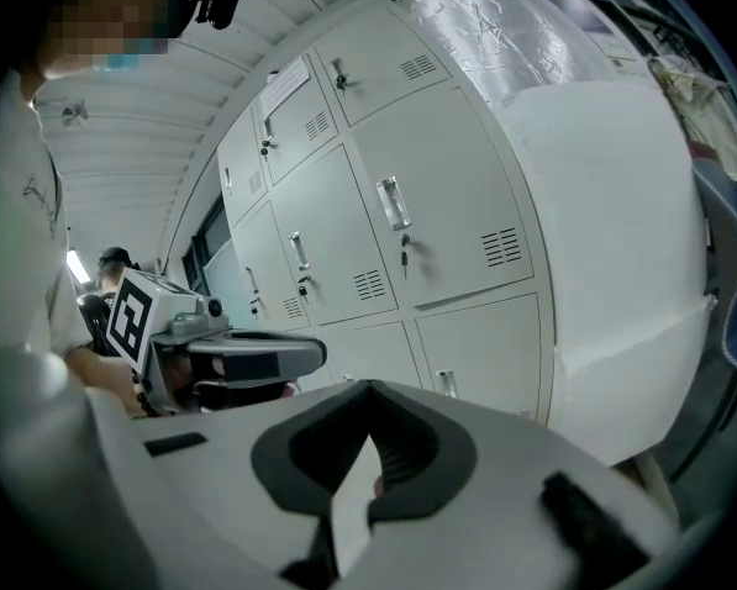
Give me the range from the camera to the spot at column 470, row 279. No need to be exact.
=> Approx. 0.34 m
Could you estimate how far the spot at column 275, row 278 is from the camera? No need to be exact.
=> Approx. 0.57 m
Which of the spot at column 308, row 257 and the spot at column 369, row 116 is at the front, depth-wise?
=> The spot at column 369, row 116
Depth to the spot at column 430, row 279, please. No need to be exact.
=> Approx. 0.37 m
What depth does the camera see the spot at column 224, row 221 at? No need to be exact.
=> Approx. 1.96 m
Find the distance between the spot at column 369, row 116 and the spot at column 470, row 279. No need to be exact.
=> Approx. 0.43 m
